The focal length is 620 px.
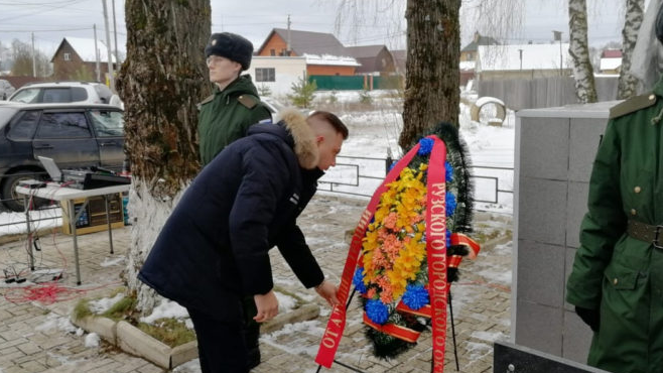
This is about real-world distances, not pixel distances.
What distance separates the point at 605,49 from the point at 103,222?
3082 inches

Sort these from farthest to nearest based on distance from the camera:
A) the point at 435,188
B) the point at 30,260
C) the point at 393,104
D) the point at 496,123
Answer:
the point at 496,123 > the point at 393,104 > the point at 30,260 > the point at 435,188

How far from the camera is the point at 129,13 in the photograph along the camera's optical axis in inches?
191

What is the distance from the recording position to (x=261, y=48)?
66.4m

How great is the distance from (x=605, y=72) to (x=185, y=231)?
6511cm

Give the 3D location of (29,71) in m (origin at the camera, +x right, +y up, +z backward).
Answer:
(-27.25, 10.42, -57.04)

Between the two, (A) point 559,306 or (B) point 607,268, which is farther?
(A) point 559,306

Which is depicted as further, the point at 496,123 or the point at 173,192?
the point at 496,123

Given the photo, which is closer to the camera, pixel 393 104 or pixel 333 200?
pixel 333 200

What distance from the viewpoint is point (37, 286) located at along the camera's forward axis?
6.38 m

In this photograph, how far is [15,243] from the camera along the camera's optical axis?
8369 millimetres

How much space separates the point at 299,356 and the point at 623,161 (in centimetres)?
289

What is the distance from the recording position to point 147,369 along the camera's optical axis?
170 inches

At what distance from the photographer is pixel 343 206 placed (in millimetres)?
10730

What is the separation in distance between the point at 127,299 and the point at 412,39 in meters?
3.98

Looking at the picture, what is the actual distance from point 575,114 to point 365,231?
143cm

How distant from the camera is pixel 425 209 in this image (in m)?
3.33

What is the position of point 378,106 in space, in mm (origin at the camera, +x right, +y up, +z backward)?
(1987, 3387, -26243)

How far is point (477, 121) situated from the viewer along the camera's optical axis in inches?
986

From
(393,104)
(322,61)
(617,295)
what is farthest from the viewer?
(322,61)

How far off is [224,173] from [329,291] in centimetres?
100

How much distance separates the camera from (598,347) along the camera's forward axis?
2372mm

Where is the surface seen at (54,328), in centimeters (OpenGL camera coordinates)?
(-230, -118, -522)
